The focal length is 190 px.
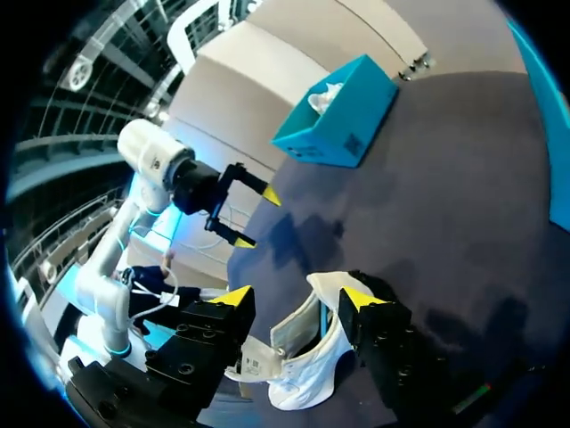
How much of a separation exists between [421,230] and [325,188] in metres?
0.297

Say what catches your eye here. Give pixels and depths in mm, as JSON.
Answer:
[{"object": "shoe", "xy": [298, 361], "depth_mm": 175}]

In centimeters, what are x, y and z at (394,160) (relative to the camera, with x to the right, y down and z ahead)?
(19.1, -11.7, 32.0)

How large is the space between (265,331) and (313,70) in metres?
2.170

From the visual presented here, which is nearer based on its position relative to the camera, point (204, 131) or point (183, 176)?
point (183, 176)

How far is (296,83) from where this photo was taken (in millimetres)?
1437

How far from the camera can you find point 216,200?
0.300 meters

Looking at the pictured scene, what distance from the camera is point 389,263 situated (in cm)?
25.0

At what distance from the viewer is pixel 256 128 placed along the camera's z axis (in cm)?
162.8

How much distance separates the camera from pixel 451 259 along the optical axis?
17.3 centimetres

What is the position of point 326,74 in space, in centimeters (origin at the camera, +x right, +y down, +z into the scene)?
(31.8, -159.8, 159.9)

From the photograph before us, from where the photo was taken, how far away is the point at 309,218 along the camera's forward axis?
488mm

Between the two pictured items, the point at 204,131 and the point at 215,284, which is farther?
the point at 215,284

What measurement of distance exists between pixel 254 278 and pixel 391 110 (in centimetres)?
66.8

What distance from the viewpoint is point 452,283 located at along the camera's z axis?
0.158 metres

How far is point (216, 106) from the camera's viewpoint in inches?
55.58

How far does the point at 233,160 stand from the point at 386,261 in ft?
6.192

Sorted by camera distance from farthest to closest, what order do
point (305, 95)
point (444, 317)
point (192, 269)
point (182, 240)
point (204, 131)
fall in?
point (192, 269) > point (182, 240) > point (204, 131) > point (305, 95) > point (444, 317)
